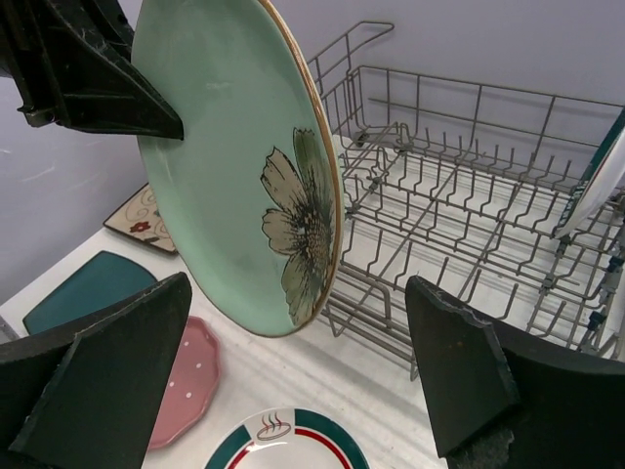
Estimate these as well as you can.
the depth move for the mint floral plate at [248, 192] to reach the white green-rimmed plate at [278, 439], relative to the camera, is farther
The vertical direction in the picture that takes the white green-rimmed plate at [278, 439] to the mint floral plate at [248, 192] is up.
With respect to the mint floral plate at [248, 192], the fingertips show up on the right side of the frame.
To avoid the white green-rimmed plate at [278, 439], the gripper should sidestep right.
